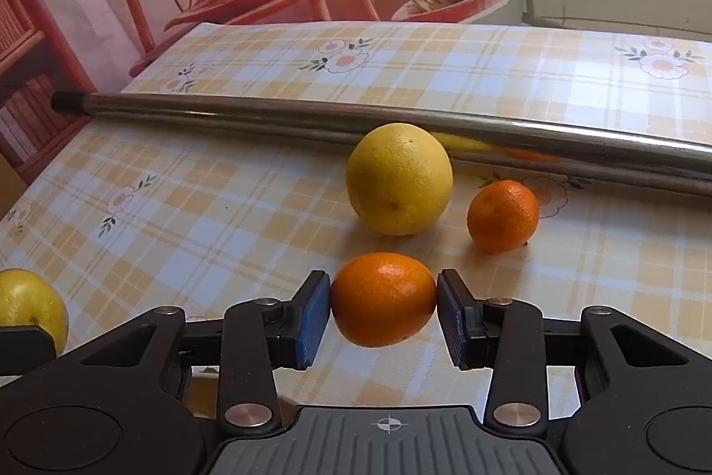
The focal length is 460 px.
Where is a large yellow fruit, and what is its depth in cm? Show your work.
Position in the image: (399, 173)
Opposite edges: (370, 226), (427, 132)
Apparent span = √((427 - 370)² + (226 - 132)²) = 110 px
Physical span ≈ 5.4 cm
Depth = focal length · physical span / apparent span = 460 · 5.4 / 110 = 22.6 cm
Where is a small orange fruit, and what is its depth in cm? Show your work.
Position in the image: (382, 297)
Opposite edges: (383, 252), (383, 345)
Apparent span = 345 - 252 = 93 px
Physical span ≈ 2.8 cm
Depth = focal length · physical span / apparent span = 460 · 2.8 / 93 = 13.8 cm
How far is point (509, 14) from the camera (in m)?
1.114
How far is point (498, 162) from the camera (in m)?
0.250
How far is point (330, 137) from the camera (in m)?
0.302
